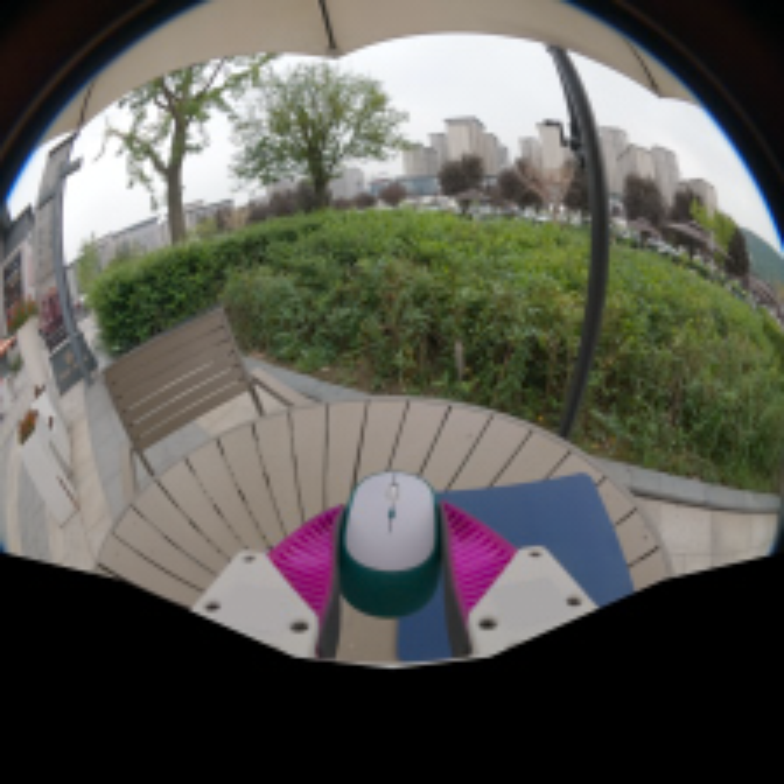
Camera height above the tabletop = 12.0 inches
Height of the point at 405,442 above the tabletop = 0.0 inches
